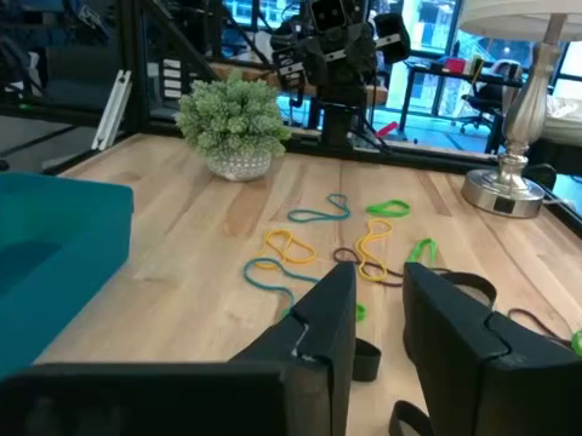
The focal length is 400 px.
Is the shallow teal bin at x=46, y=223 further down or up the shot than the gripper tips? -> up
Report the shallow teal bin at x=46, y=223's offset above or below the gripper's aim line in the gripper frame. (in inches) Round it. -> down by 3
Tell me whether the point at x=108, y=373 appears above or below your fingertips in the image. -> below
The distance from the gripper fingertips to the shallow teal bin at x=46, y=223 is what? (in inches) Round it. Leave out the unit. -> 16
